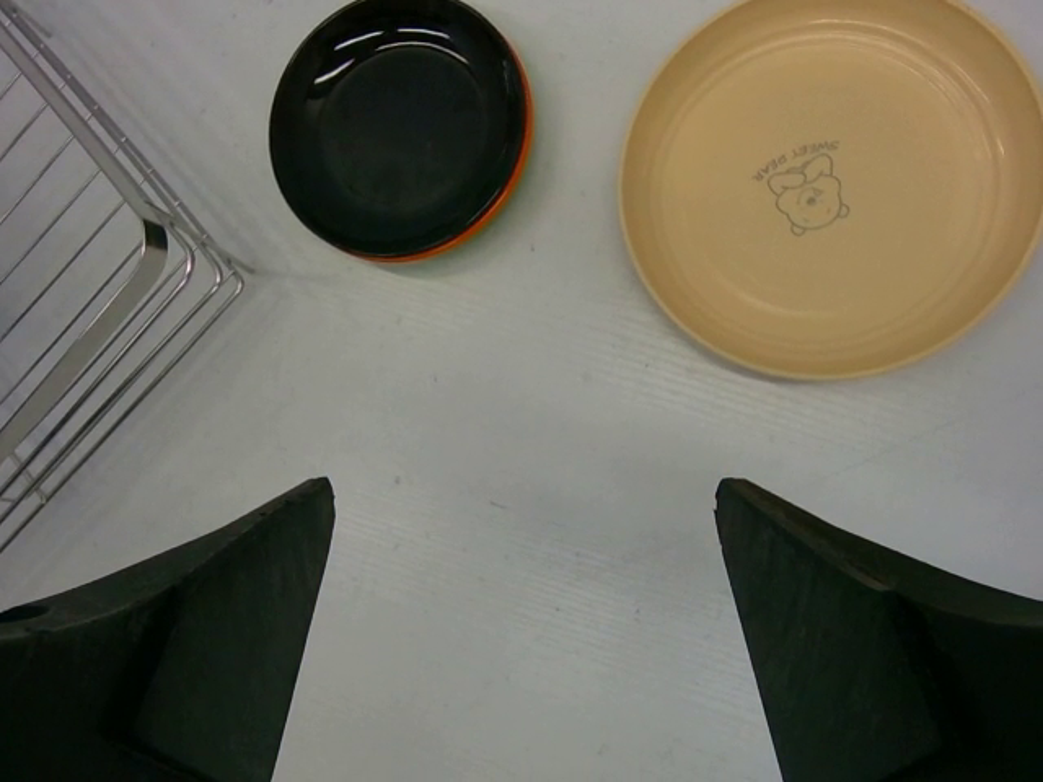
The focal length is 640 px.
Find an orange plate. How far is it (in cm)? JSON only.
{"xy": [520, 157], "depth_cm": 33.8}
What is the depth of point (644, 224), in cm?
33.7
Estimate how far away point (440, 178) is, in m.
0.357
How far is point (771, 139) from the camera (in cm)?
33.4
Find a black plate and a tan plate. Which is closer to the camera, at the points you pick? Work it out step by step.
Black plate: at (401, 124), depth ≈ 36.3 cm
Tan plate: at (830, 180), depth ≈ 32.8 cm
Compare the depths: 32.8 < 36.3
Answer: tan plate
